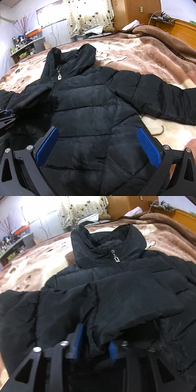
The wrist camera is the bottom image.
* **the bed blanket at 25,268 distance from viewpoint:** 17in
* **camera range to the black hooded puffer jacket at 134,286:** 4in
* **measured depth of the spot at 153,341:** 5in
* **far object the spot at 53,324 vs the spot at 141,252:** the spot at 141,252
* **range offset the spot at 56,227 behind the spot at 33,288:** 39in
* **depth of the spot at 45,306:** 5in
